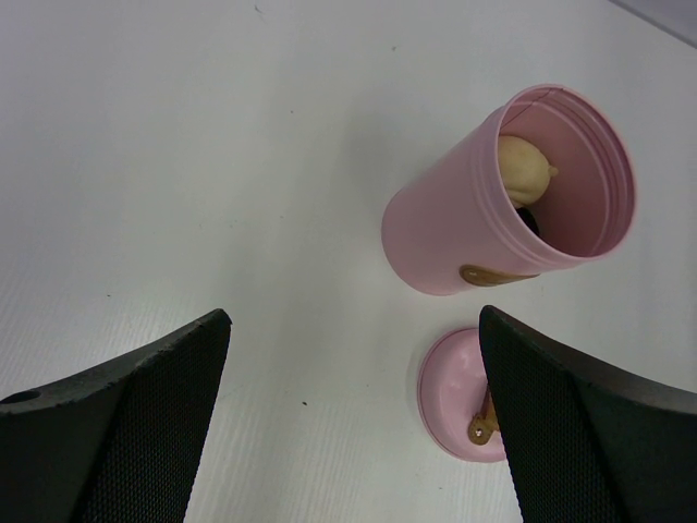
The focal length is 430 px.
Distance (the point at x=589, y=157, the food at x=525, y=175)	4.1 centimetres
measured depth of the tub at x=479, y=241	25.3 centimetres
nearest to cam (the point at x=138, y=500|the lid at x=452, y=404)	the point at x=138, y=500
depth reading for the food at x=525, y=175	29.0 centimetres
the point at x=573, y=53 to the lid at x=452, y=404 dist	42.7 centimetres
